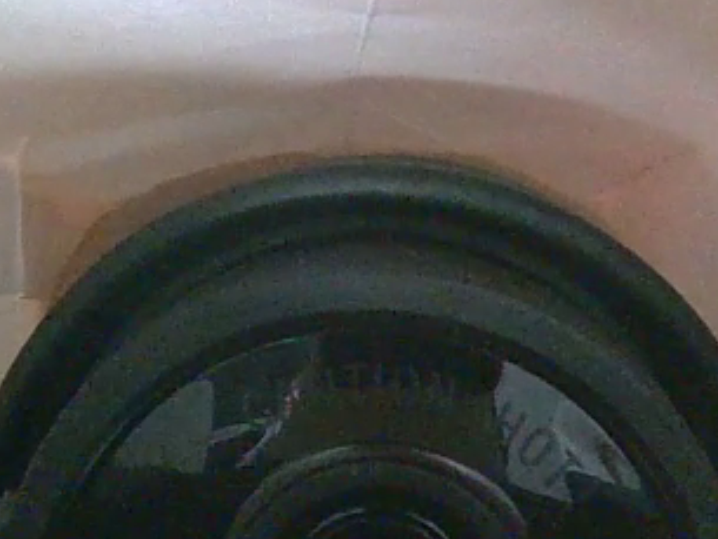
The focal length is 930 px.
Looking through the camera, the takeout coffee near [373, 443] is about 8.6 centimetres away.
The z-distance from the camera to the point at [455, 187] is 9.5 centimetres.
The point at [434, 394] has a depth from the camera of 8.7 centimetres.
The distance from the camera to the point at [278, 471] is 8.6 centimetres.
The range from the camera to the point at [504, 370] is 8.7 centimetres.
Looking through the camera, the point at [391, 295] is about 8.6 centimetres away.
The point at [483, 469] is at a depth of 8.7 centimetres.
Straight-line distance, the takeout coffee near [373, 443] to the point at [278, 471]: 0.9 centimetres.
